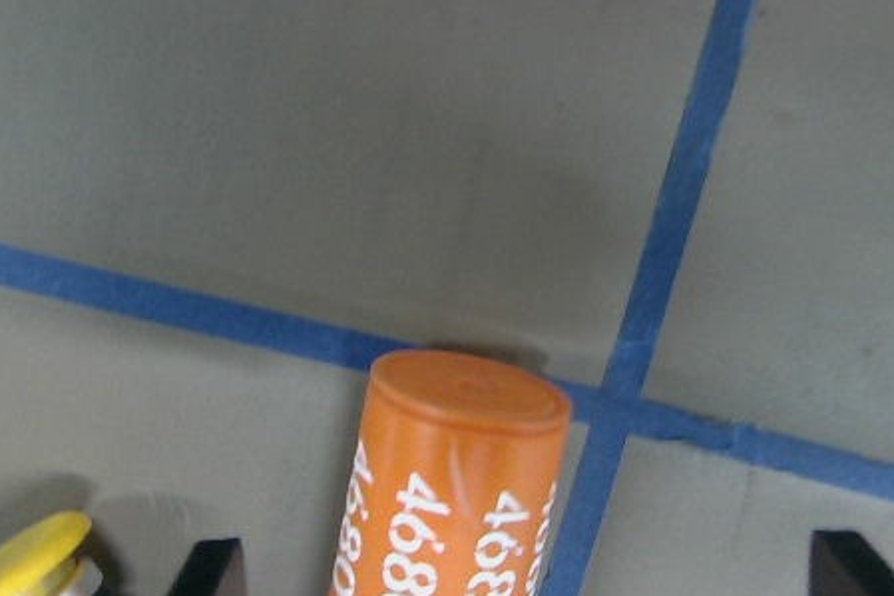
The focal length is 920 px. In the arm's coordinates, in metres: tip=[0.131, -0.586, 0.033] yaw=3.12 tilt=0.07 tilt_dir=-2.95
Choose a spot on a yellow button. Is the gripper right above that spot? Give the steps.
Yellow button: at (24, 569)
Spot straight below the gripper: (504, 506)
Gap right in the image ≈ -0.101 m
Gap up in the image ≈ -0.017 m
Image right, in the arm's axes = (cos(yaw), sin(yaw)) = (cos(3.12), sin(3.12)) = (-1.000, 0.022)
Image up, in the arm's axes = (-sin(yaw), cos(yaw)) = (-0.022, -1.000)
Move = gap right × image right + gap up × image up = -0.101 × (-1.000, 0.022) + (-0.017) × (-0.022, -1.000) = (0.101, 0.015) m
Goal = tip + move = (0.131, -0.586) + (0.101, 0.015) = (0.232, -0.571) m
Distance to move = √(0.101² + 0.015²) = 0.102 m
Lined up (within 0.02 m)? 0.102 ≥ 0.02, so no
